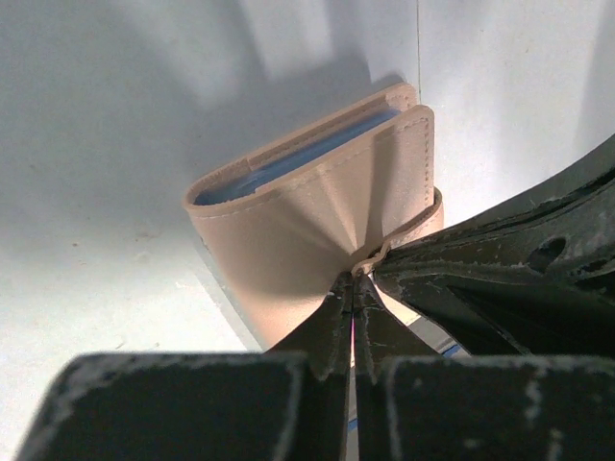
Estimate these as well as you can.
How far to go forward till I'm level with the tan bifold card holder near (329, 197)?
around 7 millimetres
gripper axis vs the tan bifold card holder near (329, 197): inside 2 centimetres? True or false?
false
